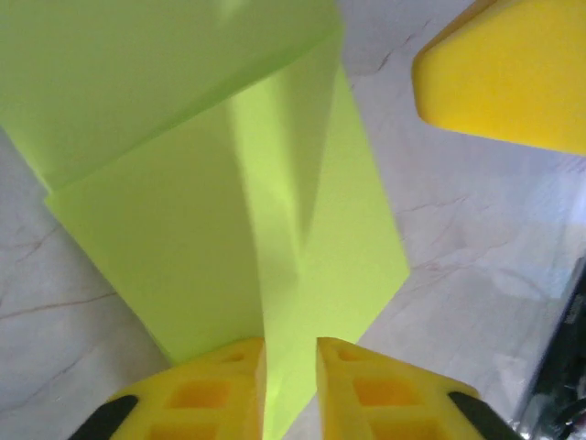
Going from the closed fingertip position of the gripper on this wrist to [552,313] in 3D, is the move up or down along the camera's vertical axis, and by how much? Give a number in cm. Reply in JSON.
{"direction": "down", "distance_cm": 4.2}

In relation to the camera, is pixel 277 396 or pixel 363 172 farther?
pixel 363 172

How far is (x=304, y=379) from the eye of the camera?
0.114 meters

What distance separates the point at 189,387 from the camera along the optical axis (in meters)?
0.071

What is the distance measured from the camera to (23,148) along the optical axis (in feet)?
0.216

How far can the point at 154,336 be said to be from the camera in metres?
0.082

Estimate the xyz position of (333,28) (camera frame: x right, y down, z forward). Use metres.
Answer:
(0.015, -0.063, 0.118)

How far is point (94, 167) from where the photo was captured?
7.4cm

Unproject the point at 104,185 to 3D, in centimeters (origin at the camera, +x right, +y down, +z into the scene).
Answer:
(-3.8, -0.7, 7.5)

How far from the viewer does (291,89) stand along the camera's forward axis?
0.107m

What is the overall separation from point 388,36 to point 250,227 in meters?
0.096

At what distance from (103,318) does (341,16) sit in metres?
0.114

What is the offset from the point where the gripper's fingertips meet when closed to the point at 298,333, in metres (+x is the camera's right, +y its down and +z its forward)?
(0.003, 0.000, 0.019)

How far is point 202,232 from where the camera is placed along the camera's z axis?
90mm

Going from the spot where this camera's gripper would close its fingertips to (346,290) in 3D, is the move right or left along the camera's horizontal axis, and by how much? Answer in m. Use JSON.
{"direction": "right", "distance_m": 0.020}

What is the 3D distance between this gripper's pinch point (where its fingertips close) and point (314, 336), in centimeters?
2.5

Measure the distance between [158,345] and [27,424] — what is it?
0.027 metres

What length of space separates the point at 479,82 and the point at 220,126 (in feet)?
0.193

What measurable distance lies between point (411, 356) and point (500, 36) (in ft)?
0.428

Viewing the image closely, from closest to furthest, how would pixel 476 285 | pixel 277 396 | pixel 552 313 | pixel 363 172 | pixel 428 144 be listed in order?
pixel 277 396
pixel 363 172
pixel 428 144
pixel 476 285
pixel 552 313

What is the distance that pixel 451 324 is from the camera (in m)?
0.178

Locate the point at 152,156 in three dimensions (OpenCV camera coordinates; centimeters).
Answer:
(-3.1, -1.5, 8.1)

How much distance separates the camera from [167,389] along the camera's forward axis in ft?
0.219

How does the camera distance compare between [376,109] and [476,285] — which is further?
[476,285]

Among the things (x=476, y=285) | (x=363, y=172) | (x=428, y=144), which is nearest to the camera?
(x=363, y=172)

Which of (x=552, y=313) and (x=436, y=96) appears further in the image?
(x=552, y=313)
